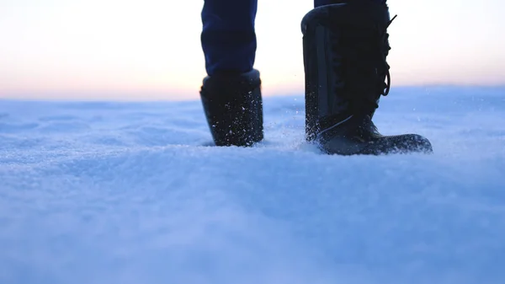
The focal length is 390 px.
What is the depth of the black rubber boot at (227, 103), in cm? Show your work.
Edge pixels: (231, 74), (231, 145)
Real span ≈ 27.2 cm
Span in the image = 145 − 74 = 71 px
Distance = focal length × real span / span in the image = 390 × 27.2 / 71 = 149.4 cm
